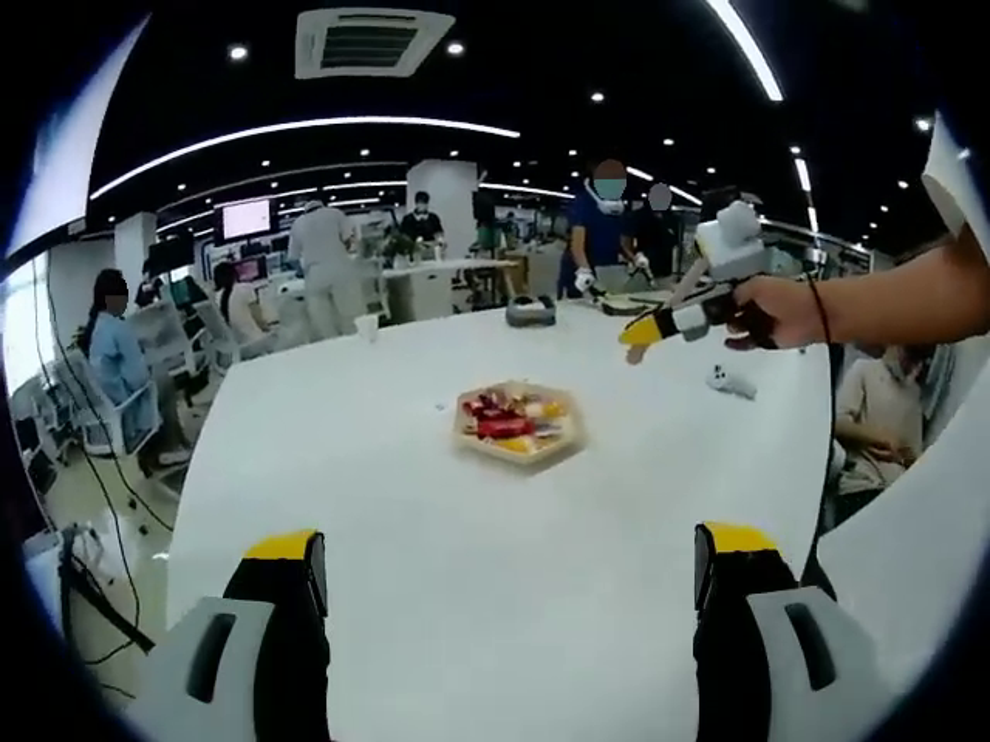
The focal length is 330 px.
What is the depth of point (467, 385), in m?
0.651
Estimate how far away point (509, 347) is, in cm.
86.4
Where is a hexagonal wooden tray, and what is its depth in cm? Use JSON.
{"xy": [573, 439], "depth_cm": 45.2}
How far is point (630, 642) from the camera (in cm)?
19.9
